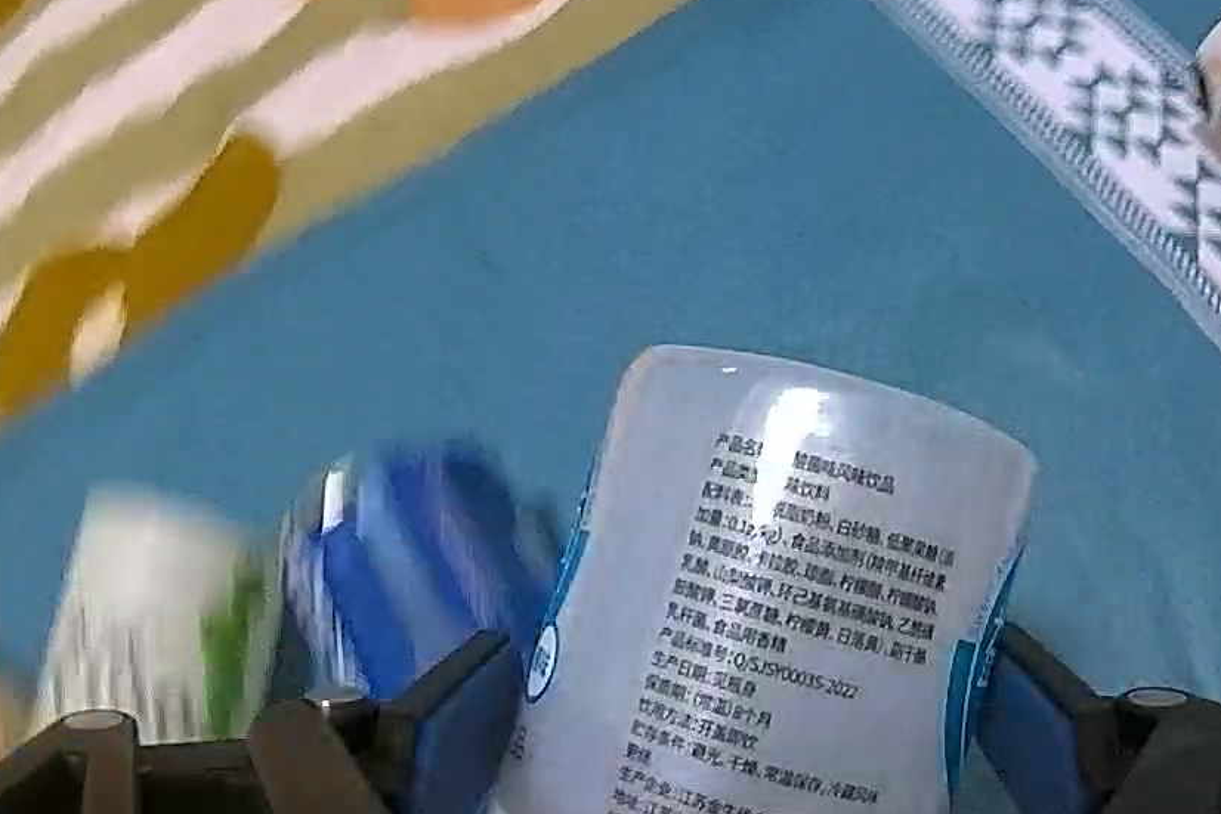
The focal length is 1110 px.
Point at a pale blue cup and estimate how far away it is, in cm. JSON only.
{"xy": [770, 644], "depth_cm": 11.5}
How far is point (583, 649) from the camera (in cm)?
12.3
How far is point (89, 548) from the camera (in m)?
0.240
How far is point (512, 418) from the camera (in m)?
0.308
